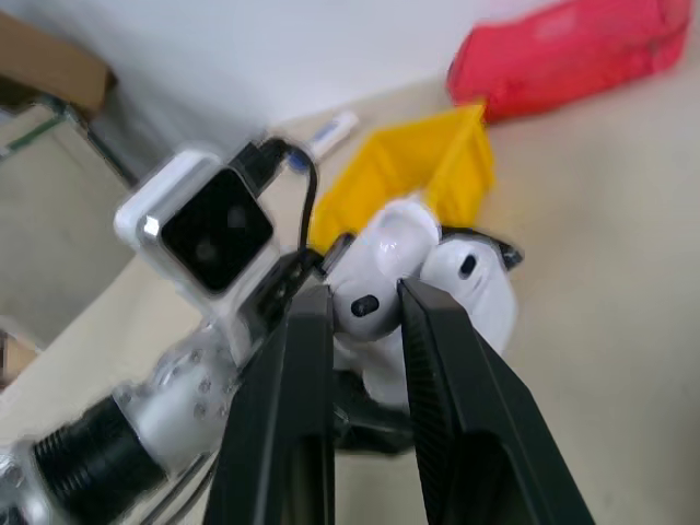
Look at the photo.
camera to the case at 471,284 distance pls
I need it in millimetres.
I'd say 117 millimetres.

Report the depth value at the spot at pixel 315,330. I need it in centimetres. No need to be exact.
It's 7 centimetres away.

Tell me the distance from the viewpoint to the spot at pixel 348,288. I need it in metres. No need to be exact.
I'd say 0.10 metres.

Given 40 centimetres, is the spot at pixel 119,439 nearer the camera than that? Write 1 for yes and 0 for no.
1

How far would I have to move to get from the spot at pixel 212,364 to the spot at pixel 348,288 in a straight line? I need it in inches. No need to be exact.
5 inches

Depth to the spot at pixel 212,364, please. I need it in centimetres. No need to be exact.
About 20 centimetres.

